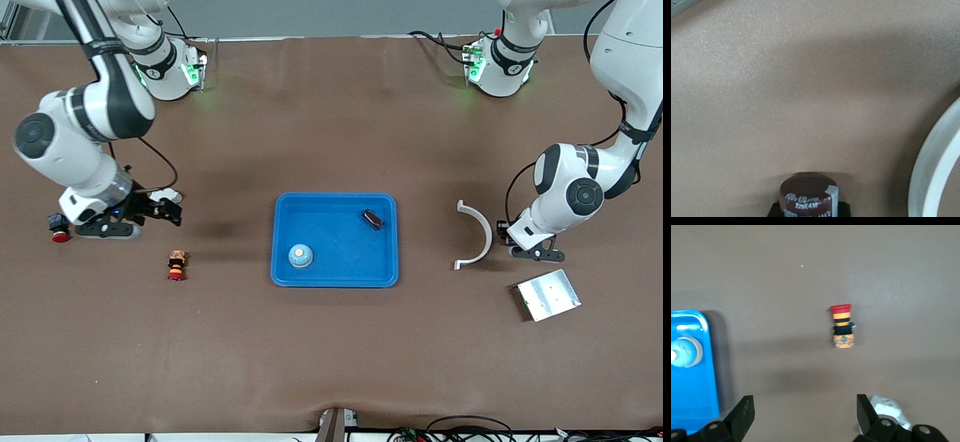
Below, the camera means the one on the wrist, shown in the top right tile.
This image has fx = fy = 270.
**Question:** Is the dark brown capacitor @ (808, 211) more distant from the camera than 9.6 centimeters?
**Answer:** Yep

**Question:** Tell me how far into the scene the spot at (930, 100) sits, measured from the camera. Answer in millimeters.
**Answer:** 140 millimeters

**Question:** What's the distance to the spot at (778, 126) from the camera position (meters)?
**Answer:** 0.147 meters

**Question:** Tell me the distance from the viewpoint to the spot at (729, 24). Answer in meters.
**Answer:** 0.139 meters

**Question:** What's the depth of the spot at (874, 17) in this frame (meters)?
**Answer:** 0.135 meters

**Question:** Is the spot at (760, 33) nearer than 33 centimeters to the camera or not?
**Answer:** Yep

